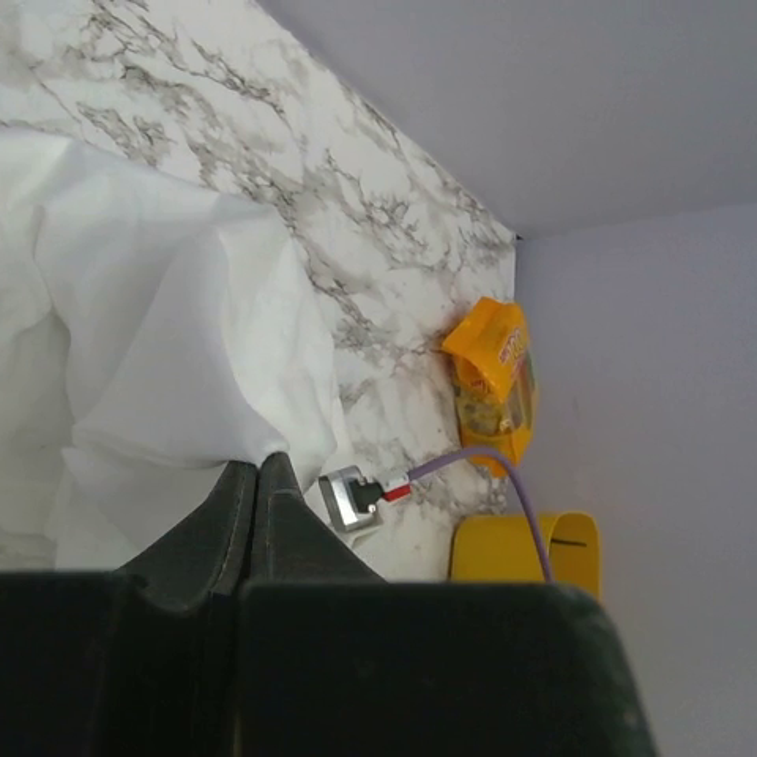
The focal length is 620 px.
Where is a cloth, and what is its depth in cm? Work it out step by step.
Location: (40, 322)
Edges: (3, 526), (127, 163)
Size in the image = sqrt((127 - 3)**2 + (526 - 163)**2) = 384 px
Physical size ~ 20.6 cm
Depth = focal length * physical size / size in the image = 620 * 20.6 / 384 = 33.3 cm
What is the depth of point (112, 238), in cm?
30.5
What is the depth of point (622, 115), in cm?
62.3
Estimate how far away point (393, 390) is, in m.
0.65
